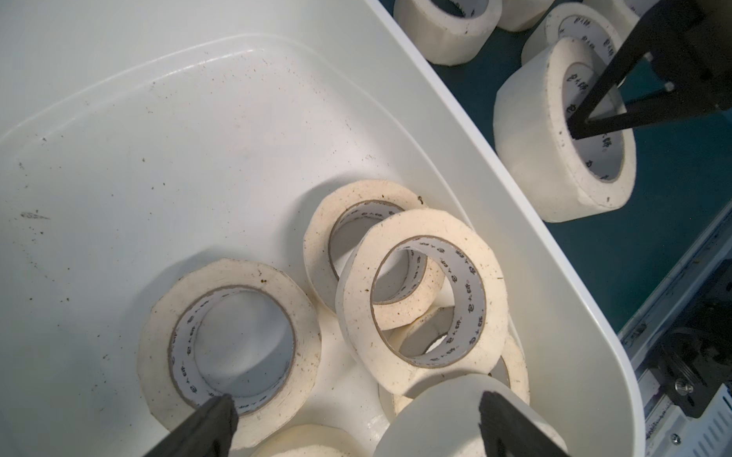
Is the art tape located at (474, 307) less than 300 mm out from the lens?
Answer: yes
How far apart, point to point, are the surface at (587, 381) and the art tape located at (474, 307) in mm? Digits only.
Answer: 96
Calculate the distance from the surface at (283, 403) to the surface at (59, 221). Give it in mm. Digits only.
Answer: 209
Answer this for the image: the surface at (457, 313) closer to the camera than the surface at (283, 403)?
Answer: no
Estimate, in the real 3D scene, the distance from the surface at (367, 361) to the surface at (425, 15). Give it in mm. Digits only.
Answer: 307
Compute the depth of the surface at (367, 361) in camera coordinates. Give it in mm. Digits only.
Answer: 154
Report the point-to-point distance between the surface at (457, 313) and the surface at (218, 92). Give it in mm. Digits only.
Answer: 268
